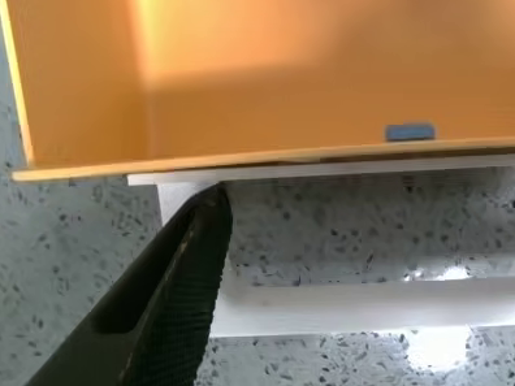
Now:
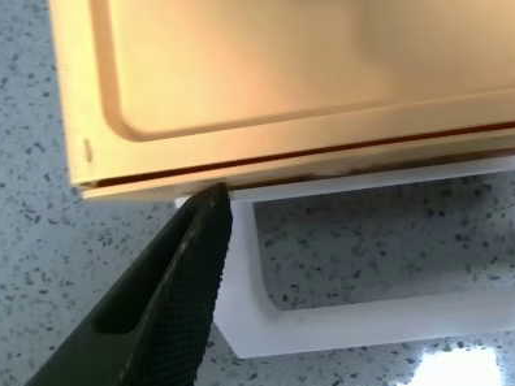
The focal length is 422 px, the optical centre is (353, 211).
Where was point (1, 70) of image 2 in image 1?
out of view
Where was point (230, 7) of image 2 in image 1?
out of view
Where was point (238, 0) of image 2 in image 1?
out of view
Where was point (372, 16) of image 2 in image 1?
out of view
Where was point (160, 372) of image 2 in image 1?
on the gripper
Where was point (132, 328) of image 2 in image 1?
on the gripper
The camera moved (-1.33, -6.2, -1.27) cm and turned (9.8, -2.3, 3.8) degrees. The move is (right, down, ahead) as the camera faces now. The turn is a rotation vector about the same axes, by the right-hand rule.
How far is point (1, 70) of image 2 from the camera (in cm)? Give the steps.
Match in image 1: out of view, so can't triangulate
Estimated depth ≈ 19.0 cm
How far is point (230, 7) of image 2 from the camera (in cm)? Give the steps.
Match in image 1: out of view, so can't triangulate
Estimated depth ≈ 11.0 cm
